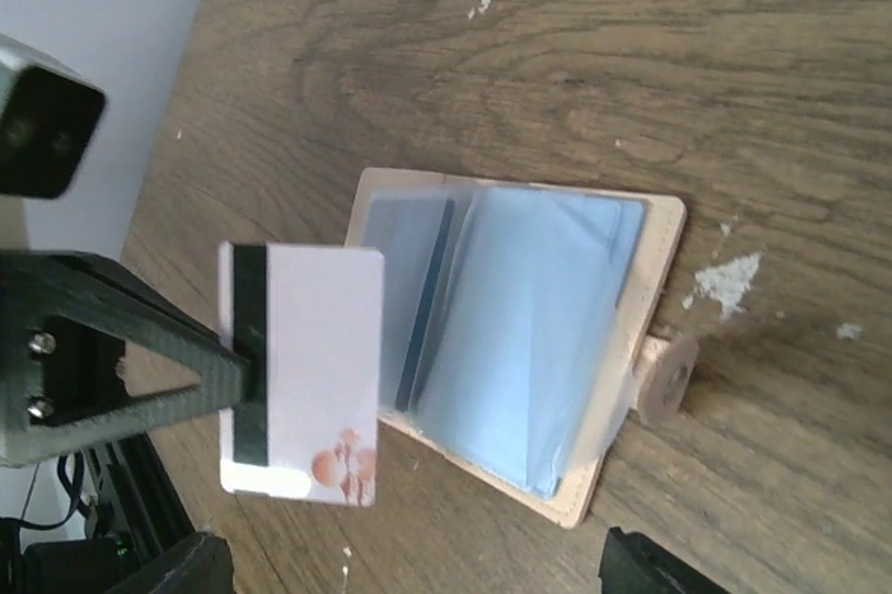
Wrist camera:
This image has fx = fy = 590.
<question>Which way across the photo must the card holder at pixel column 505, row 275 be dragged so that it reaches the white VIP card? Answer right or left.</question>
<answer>left</answer>
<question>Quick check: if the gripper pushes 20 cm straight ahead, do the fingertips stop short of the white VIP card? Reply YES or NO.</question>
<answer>NO</answer>
